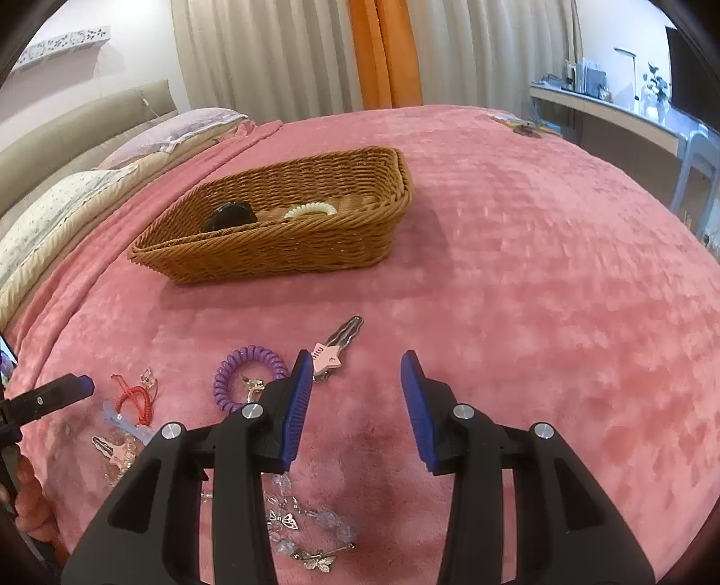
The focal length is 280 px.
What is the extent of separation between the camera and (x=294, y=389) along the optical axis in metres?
0.09

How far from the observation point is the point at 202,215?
0.33 meters

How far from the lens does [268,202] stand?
33.9cm

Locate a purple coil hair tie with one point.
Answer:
[247,376]

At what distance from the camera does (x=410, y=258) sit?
0.23 m

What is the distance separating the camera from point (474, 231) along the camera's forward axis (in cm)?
25.0

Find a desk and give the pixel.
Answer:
(608, 111)

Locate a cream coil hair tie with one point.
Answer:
[311, 209]

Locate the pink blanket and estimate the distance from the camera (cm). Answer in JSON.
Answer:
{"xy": [518, 271], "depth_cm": 20.0}

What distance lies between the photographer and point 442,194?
31.7 centimetres

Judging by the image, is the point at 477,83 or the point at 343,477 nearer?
the point at 343,477

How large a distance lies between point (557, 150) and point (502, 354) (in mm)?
655

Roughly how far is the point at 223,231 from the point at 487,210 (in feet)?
0.87

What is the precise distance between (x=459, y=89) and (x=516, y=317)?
2.05 metres

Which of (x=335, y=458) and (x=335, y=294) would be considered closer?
(x=335, y=458)

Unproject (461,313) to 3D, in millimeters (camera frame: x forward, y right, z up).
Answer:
(179, 70, -14)

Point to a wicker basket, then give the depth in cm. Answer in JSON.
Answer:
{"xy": [287, 245], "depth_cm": 20.0}

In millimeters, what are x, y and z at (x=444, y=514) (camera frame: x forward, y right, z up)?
(91, 39, -100)

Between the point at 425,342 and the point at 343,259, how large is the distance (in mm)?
92

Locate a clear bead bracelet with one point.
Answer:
(311, 526)

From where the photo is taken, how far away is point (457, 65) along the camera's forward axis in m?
1.35

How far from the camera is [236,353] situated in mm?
174

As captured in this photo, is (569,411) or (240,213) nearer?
(569,411)
